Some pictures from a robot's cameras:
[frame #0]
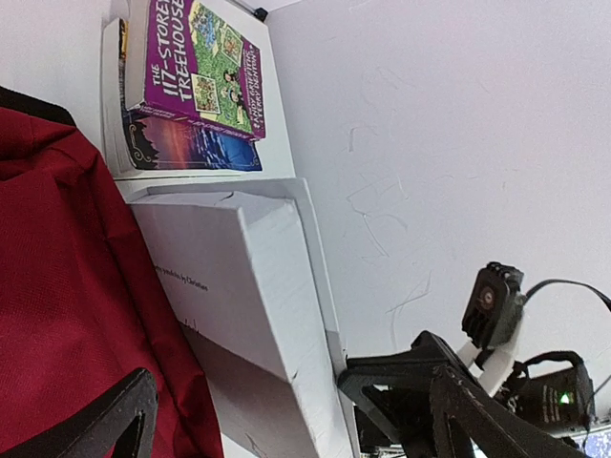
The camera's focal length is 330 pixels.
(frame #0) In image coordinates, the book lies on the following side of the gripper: left.
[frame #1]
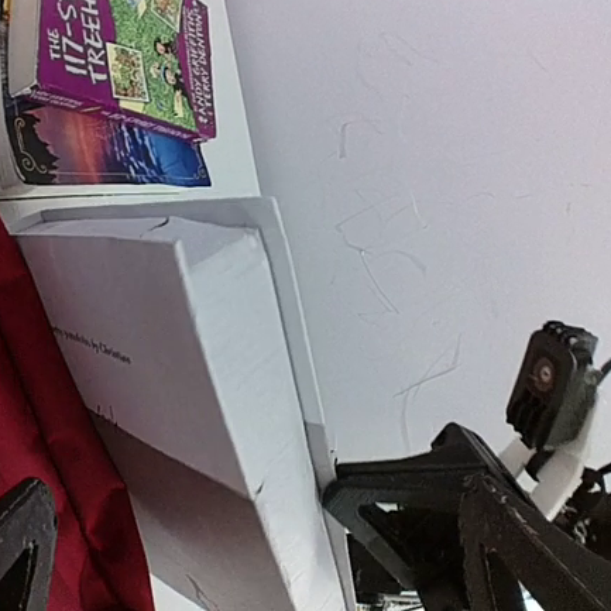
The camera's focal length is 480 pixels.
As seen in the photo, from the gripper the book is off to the left.
